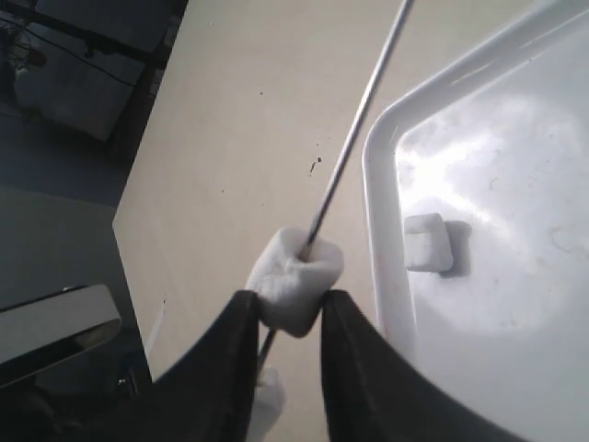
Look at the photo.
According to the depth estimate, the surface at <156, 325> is 51.4cm from the camera.
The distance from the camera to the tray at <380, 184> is 25.4cm.
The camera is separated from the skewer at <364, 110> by 28.3cm.
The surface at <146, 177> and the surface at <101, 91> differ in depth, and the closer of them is the surface at <146, 177>.
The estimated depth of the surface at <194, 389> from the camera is 7.2cm.
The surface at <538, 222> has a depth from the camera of 17.8cm.
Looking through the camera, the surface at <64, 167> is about 156.4cm away.
